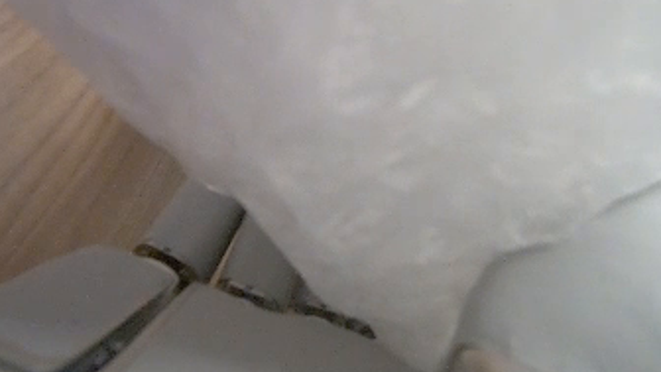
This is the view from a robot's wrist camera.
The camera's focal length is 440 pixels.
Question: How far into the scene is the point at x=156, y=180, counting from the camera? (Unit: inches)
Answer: around 9 in

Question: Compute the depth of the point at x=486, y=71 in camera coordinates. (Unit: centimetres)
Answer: around 6 cm

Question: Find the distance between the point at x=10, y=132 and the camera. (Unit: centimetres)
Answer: around 16 cm

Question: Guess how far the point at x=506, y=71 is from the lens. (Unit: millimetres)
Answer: around 58 mm

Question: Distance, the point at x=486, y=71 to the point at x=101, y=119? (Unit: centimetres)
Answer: around 19 cm

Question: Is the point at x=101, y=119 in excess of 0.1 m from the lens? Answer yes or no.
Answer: yes

